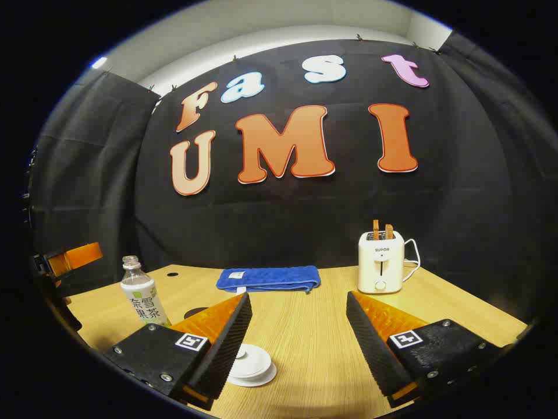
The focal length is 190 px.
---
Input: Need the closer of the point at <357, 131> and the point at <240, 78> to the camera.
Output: point at <357, 131>
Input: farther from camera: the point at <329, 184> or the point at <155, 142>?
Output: point at <155, 142>
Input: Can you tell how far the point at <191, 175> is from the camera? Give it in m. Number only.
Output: 0.844
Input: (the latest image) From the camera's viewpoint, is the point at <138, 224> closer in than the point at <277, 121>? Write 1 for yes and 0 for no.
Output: 0
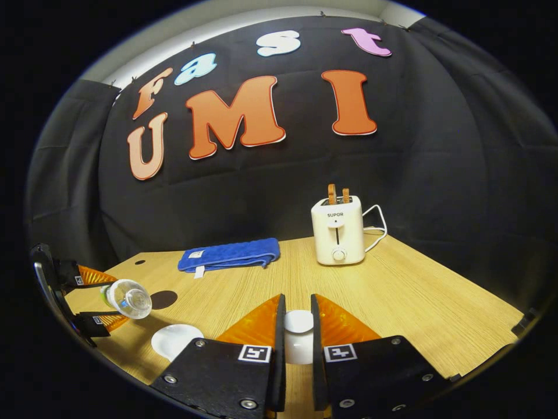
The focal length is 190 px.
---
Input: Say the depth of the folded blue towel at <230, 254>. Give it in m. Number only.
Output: 0.601
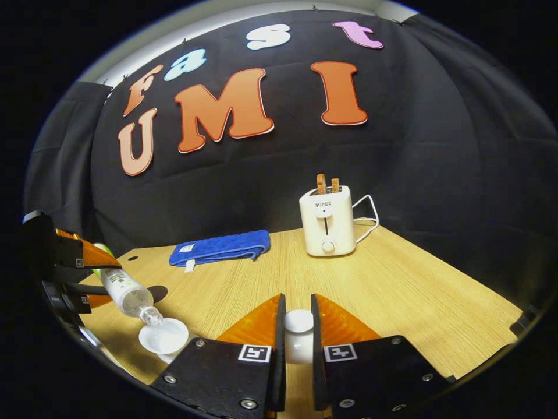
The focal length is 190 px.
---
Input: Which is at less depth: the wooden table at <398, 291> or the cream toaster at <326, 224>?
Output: wooden table
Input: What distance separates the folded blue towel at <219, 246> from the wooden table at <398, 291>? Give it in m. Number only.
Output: 0.547
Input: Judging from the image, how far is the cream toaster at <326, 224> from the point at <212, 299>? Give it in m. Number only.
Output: 0.315
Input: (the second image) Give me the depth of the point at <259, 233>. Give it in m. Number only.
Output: 0.718
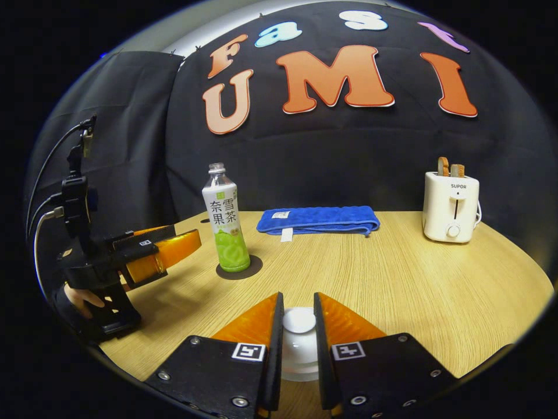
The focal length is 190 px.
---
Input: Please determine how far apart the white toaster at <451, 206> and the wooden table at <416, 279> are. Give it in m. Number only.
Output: 0.204
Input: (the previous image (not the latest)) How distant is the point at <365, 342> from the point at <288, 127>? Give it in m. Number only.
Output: 0.656
